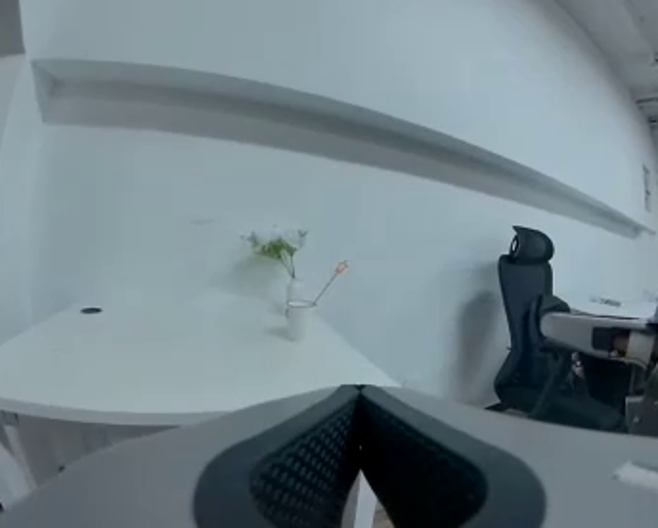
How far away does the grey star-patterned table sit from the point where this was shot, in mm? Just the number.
no grey star-patterned table visible

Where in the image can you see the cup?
(295, 316)

